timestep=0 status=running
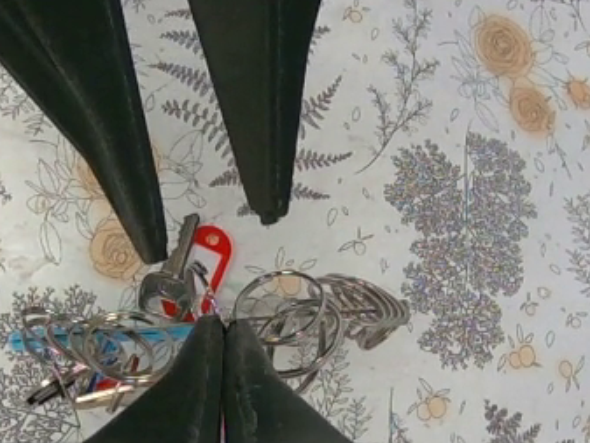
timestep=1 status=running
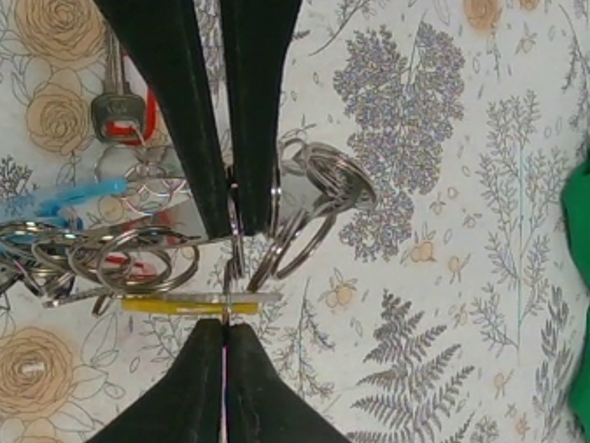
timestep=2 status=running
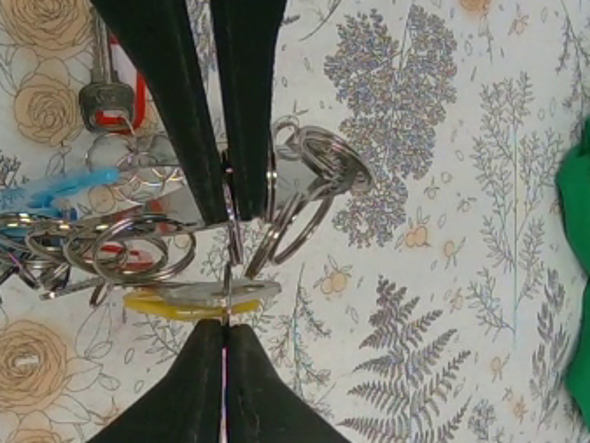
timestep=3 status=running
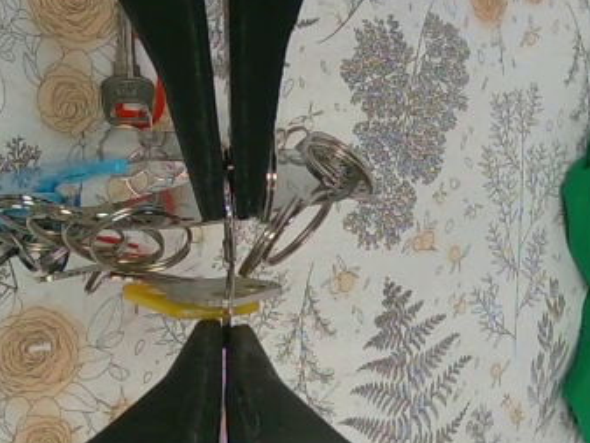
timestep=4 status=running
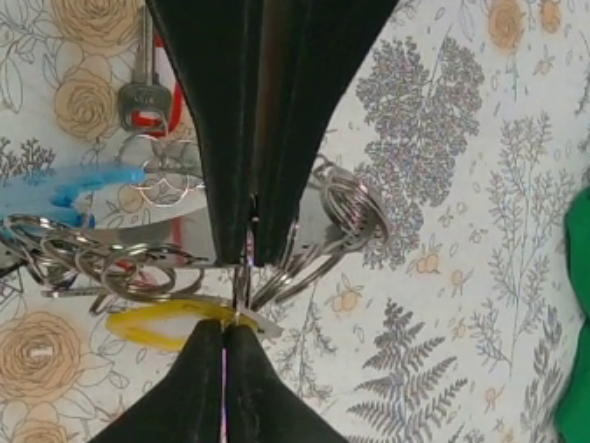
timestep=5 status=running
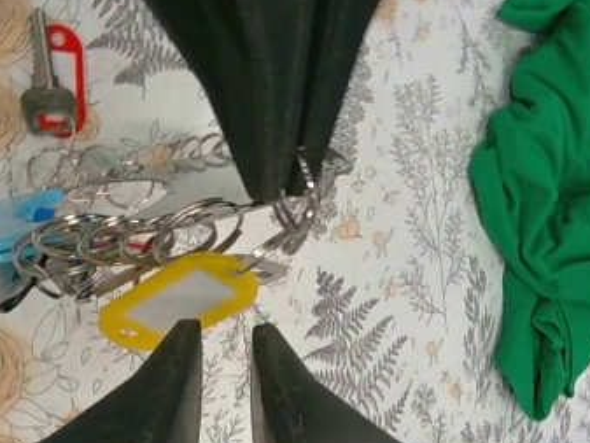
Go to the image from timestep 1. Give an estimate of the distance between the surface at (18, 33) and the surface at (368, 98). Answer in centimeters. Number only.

17.4

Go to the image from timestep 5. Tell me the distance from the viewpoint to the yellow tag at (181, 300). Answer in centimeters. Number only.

16.6

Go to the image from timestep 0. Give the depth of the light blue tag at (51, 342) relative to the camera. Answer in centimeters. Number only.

28.1

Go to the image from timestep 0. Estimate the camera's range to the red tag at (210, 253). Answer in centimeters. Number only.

31.8

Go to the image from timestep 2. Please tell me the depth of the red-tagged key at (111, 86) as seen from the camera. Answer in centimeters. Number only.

27.8

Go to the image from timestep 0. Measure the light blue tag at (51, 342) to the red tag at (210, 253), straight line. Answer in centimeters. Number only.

8.2

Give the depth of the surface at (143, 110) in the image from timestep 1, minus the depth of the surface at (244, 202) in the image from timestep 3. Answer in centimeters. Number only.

15.0

